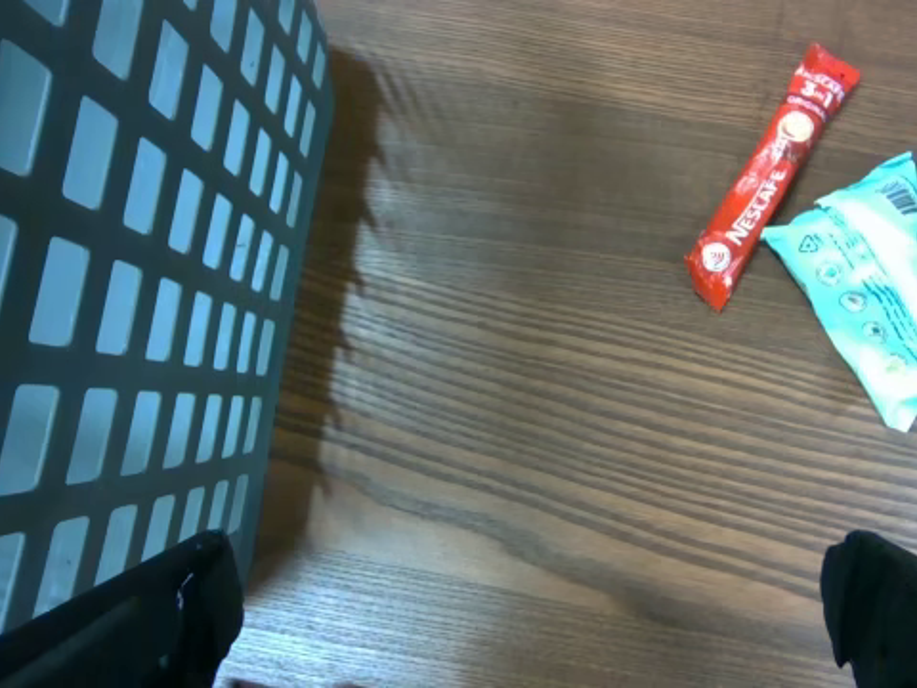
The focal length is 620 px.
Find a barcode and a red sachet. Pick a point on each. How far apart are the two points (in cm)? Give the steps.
Barcode: at (896, 192), depth ~ 30.1 cm
Red sachet: at (826, 77), depth ~ 33.3 cm
Difference in the image plane ~ 7.3 cm
Depth difference = 33.3 - 30.1 = 3.2 cm
Distance = sqrt(difference in the image plane**2 + depth difference**2) = sqrt(7.3**2 + 3.2**2) = 8.0 cm
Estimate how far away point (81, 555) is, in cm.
17.2
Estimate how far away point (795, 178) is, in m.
0.340
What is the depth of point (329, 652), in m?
0.322
